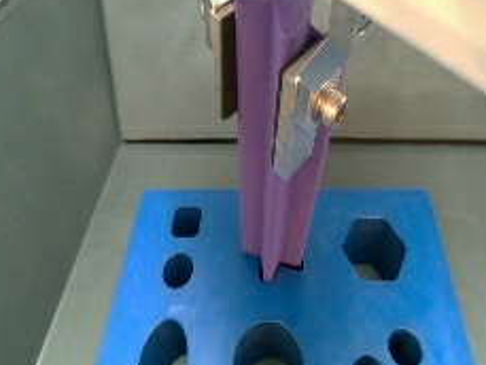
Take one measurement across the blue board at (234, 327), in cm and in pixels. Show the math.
Actual span ≈ 22.6 cm
Opposite edges: (107, 327), (463, 327)
Apparent span = 463 − 107 = 356 px
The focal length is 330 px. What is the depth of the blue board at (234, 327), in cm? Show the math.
Depth = focal length × actual span / apparent span = 330 × 22.6 / 356 = 20.9 cm
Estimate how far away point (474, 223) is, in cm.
29.1
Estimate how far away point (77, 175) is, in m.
0.329
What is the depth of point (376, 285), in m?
0.218
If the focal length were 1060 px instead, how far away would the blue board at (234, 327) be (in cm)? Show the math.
Depth = focal length × actual span / apparent span = 1060 × 22.6 / 356 = 67.3 cm
